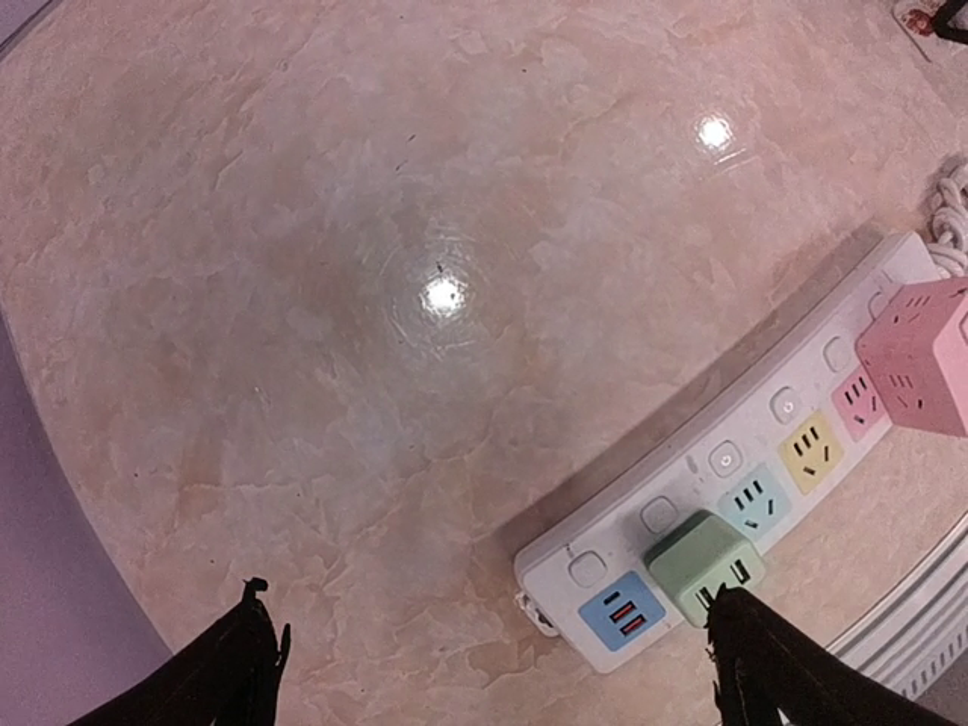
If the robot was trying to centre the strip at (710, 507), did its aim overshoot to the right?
No
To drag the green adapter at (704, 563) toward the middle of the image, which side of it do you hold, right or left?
Left
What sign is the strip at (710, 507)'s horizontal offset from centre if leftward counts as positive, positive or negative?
Negative
